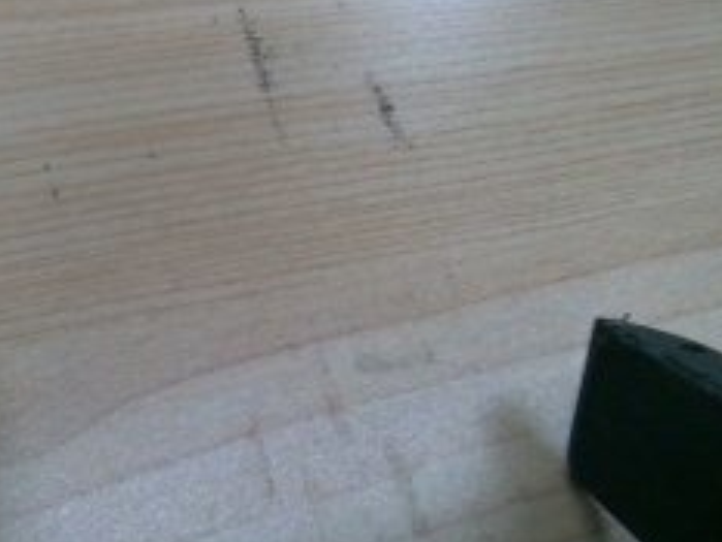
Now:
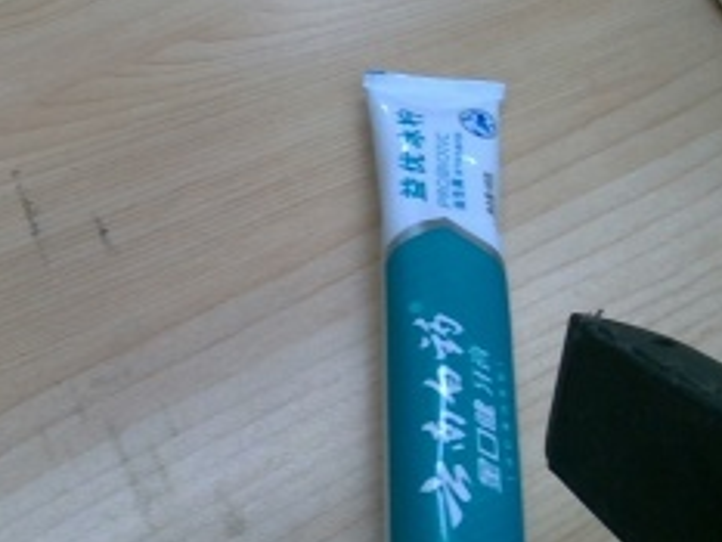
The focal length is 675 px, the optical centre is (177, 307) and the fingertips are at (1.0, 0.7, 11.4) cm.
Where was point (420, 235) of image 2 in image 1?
out of view
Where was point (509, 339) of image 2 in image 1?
out of view
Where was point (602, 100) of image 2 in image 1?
out of view
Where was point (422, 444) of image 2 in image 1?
out of view
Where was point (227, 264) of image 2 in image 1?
[612, 205]
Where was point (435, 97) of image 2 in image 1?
out of view
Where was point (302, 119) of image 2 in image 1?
out of view
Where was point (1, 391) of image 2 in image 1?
[181, 340]
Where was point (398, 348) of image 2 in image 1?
out of view
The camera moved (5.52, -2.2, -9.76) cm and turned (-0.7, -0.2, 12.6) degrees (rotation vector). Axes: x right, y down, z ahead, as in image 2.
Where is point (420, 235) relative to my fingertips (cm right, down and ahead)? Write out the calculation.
Same point in image 1: out of view, so can't triangulate
Depth ~ 18.9 cm
Right of the camera = (x - centre x) * depth / focal length = (420 - 177) * 18.9 / 675 = 6.8 cm
Down from the camera = (y - centre y) * depth / focal length = (235 - 307) * 18.9 / 675 = -2.0 cm
From the fingertips = (right, down, depth) - fingertips = (6.8, -2.0, 18.9) - (1.0, 0.7, 11.4) = (5.8, -2.7, 7.5) cm
Would closing now pinch that exact spot? no
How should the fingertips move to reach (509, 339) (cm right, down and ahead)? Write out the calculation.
Same point in image 1: out of view, so can't triangulate
Depth ~ 18.0 cm
Right of the camera = (x - centre x) * depth / focal length = (509 - 177) * 18.0 / 675 = 8.9 cm
Down from the camera = (y - centre y) * depth / focal length = (339 - 307) * 18.0 / 675 = 0.9 cm
From the fingertips = (right, down, depth) - fingertips = (8.9, 0.9, 18.0) - (1.0, 0.7, 11.4) = (7.9, 0.2, 6.6) cm
Would closing now pinch that exact spot? no
